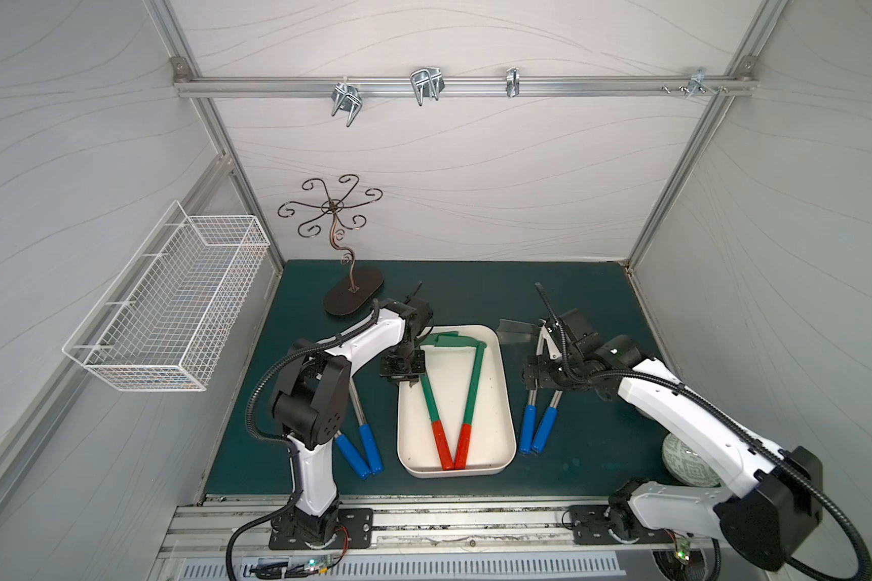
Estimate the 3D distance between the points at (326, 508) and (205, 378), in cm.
30.2
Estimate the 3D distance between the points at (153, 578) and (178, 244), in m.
0.645
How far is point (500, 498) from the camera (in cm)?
81.2
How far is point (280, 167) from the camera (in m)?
0.992
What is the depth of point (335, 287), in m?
1.155
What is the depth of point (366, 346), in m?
0.587
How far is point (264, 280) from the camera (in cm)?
121.6
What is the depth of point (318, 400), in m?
0.505
